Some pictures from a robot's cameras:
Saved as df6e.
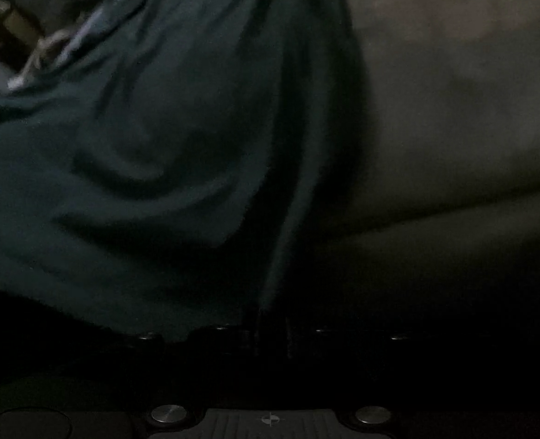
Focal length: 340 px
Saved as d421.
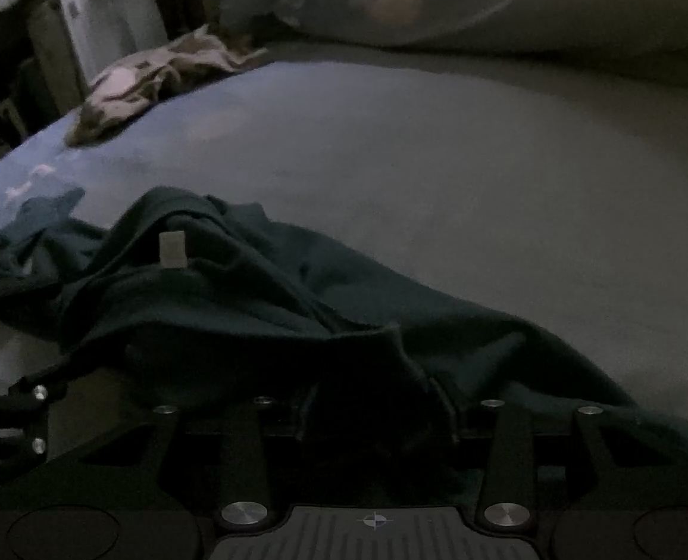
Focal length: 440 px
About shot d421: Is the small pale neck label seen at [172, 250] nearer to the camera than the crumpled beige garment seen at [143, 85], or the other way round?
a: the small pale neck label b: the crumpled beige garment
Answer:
a
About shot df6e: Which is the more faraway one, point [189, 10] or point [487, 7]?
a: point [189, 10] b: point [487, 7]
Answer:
a
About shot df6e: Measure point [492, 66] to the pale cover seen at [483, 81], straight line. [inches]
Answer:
0.4 in.
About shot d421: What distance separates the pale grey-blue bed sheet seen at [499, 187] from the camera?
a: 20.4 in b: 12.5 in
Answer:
b
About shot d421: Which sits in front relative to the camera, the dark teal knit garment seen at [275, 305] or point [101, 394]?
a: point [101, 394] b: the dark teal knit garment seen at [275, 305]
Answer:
b
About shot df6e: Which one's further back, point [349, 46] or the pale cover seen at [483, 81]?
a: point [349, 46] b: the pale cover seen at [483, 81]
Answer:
a
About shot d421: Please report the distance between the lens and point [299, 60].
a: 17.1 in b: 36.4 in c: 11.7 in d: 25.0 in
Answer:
d
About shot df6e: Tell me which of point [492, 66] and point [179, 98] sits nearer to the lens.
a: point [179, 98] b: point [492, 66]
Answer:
b
